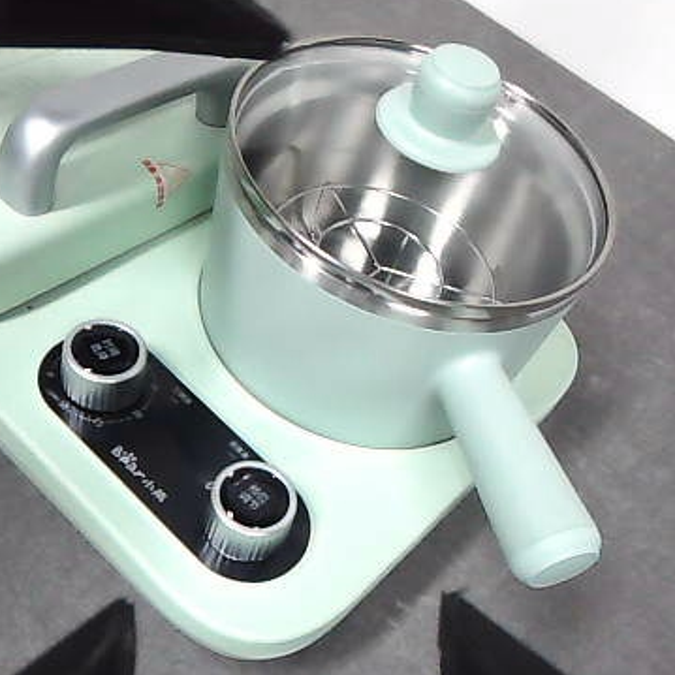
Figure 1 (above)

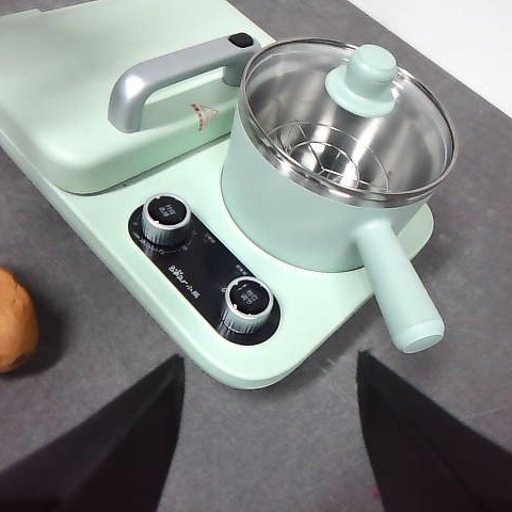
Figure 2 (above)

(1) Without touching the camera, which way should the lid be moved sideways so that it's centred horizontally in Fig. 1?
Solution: left
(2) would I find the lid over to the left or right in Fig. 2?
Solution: right
